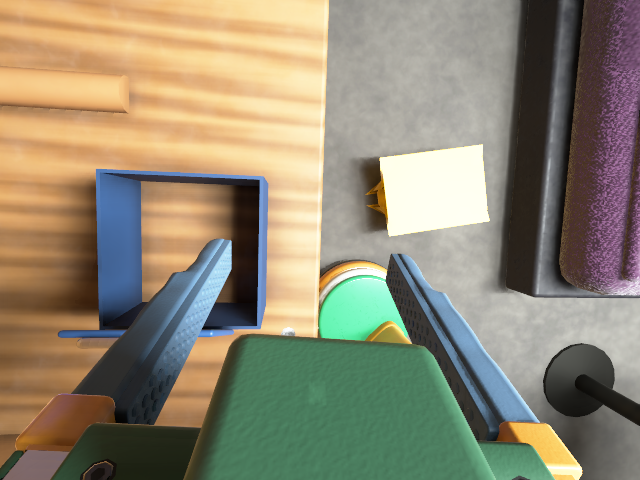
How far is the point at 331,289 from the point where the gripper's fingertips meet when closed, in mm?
1047

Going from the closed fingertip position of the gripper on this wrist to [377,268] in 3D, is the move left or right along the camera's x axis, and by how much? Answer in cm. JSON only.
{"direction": "right", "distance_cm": 23.3}

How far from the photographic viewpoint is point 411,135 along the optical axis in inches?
53.66

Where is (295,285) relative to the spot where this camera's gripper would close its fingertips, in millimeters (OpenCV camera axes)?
(-32, 57, 318)

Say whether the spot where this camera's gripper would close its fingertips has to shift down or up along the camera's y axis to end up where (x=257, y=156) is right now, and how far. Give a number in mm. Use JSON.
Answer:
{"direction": "up", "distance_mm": 131}

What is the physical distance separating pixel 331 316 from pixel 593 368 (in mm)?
1331

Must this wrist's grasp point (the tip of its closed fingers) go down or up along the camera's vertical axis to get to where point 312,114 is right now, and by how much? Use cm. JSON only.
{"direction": "up", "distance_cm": 19.2}

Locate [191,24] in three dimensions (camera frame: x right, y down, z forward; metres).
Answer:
(-0.175, -0.293, 0.440)

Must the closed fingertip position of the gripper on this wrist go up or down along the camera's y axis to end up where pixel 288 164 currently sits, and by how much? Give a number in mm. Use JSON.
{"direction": "up", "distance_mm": 121}

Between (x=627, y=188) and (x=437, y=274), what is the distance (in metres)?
0.684

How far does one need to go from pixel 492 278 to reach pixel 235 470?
5.363ft

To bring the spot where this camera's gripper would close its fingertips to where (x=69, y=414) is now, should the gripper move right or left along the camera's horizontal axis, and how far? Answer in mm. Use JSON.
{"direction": "left", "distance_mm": 45}

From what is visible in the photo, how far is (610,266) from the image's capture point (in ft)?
3.408

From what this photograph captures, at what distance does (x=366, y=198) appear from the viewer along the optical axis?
1.366 metres

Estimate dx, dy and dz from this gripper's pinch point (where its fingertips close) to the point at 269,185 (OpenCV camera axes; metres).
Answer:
(-0.069, -0.090, 0.301)

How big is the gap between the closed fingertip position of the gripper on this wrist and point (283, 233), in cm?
31.4

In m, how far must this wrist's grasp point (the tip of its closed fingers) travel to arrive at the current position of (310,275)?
0.322

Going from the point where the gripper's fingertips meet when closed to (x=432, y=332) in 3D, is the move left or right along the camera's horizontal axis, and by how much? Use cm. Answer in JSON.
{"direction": "right", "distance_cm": 4.3}

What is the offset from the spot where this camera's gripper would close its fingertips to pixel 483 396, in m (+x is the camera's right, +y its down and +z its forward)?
(0.047, 0.030, -0.085)

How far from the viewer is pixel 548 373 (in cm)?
150.9
